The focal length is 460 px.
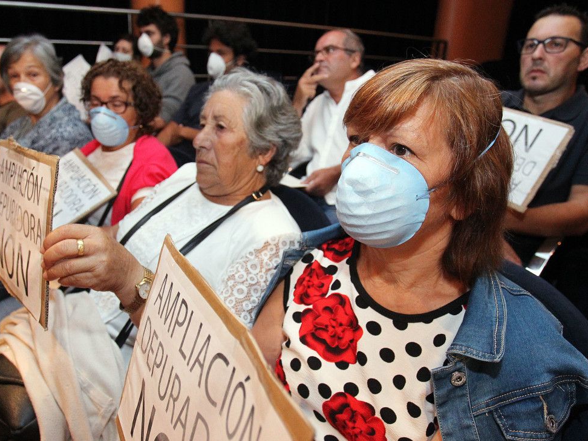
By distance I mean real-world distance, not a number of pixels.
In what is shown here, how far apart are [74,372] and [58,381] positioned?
0.16 ft

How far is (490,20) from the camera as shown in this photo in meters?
7.16

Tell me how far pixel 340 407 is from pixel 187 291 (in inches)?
21.7

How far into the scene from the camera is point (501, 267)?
129 centimetres

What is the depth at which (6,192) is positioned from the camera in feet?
4.97

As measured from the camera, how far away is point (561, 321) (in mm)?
1215

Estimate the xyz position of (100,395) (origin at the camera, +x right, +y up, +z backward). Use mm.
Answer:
(-580, -525, -1356)

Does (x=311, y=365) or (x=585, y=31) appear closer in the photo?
(x=311, y=365)

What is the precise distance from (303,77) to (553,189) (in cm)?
192

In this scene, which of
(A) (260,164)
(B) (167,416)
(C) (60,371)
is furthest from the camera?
(A) (260,164)

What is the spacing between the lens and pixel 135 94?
250 cm

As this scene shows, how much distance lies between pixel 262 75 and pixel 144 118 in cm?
88

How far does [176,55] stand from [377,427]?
14.1 ft

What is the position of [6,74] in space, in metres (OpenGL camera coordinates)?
(-1.93, 0.99, -3.02)

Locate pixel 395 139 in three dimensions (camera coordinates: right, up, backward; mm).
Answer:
(233, 186, -1068)

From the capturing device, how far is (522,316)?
1100 millimetres

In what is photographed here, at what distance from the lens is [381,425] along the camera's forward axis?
111 cm

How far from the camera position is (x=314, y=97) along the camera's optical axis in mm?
4145

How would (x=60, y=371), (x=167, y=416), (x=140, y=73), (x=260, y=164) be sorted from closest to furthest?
(x=167, y=416), (x=60, y=371), (x=260, y=164), (x=140, y=73)

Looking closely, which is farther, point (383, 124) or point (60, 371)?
point (60, 371)

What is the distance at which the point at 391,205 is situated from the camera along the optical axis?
3.41 feet

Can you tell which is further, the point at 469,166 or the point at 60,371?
the point at 60,371

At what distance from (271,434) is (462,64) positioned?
3.28 ft
